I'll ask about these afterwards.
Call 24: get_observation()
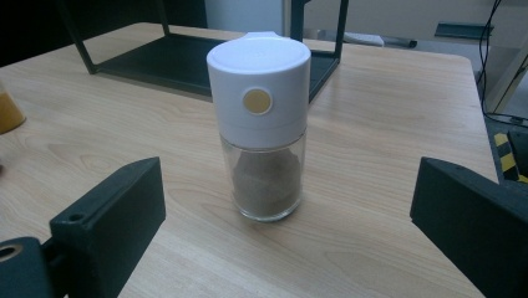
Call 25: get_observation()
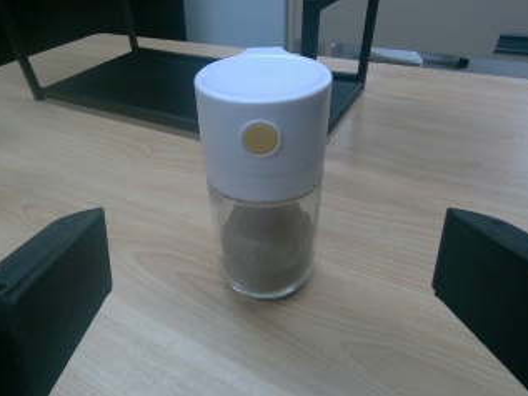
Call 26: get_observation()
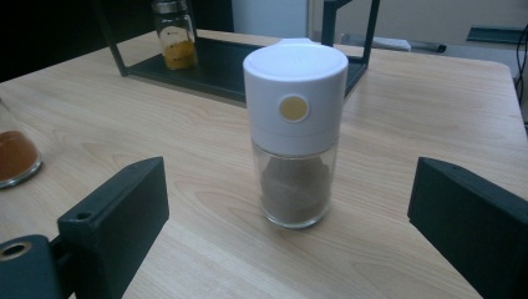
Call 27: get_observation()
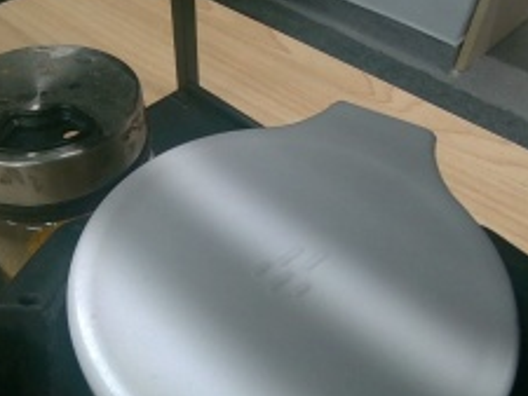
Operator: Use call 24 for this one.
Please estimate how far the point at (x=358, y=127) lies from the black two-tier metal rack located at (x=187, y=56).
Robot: ~37.3cm
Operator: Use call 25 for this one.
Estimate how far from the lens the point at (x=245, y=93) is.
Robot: ~15.3cm
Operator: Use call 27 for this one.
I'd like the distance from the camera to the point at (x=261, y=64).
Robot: ~39.7cm
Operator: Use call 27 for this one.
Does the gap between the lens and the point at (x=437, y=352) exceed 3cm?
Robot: Yes
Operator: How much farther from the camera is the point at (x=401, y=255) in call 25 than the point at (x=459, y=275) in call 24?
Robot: 7.7cm
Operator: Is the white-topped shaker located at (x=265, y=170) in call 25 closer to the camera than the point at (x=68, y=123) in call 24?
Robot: Yes
